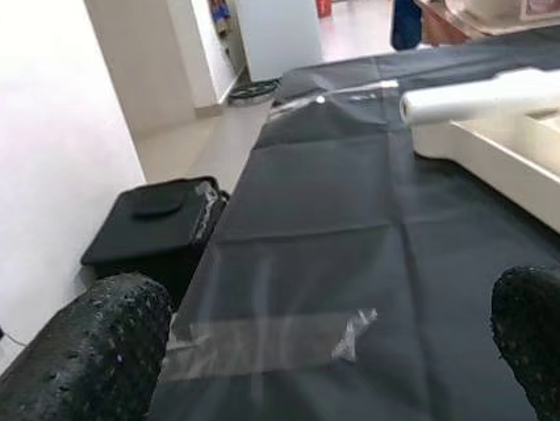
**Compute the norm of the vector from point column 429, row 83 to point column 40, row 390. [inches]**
Roughly 25.8 inches in a straight line.

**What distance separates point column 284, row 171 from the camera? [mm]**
I'd say 504 millimetres.

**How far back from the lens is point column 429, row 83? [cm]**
Its depth is about 65.7 centimetres.

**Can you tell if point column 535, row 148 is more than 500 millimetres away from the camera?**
No

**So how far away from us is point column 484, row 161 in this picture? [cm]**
I'd estimate 40.7 centimetres.

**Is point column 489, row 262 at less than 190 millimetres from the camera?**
No

